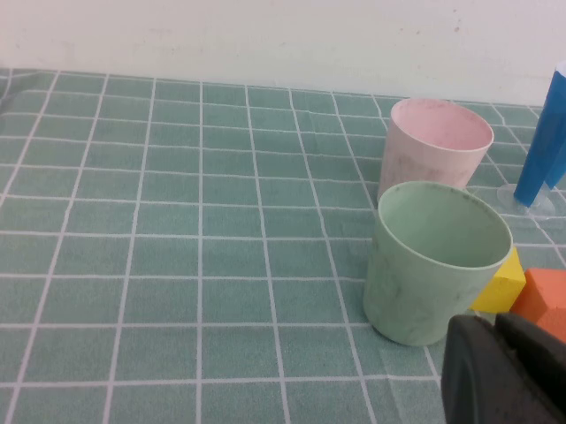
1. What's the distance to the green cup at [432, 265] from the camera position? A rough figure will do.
300 millimeters.
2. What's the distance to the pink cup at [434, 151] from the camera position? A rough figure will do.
402 millimeters.
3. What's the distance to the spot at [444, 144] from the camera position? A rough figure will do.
458 millimeters.
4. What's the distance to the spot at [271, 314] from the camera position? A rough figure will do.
364 millimeters.
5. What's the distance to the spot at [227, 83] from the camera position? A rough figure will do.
629 millimeters.
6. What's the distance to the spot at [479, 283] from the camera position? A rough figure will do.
315 millimeters.
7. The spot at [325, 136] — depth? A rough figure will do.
Maybe 566 millimeters.
